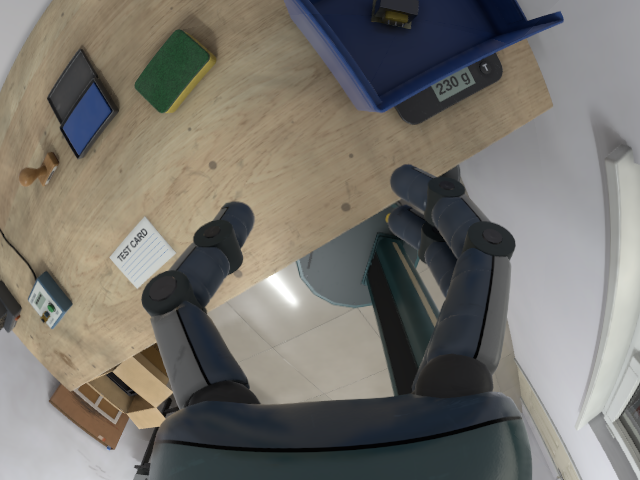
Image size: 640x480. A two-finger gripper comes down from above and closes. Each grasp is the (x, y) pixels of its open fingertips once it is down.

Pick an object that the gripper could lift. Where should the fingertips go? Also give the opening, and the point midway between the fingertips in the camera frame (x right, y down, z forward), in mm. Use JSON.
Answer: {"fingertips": [[27, 165], [39, 185]], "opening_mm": 48, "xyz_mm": [-473, -106, 297]}

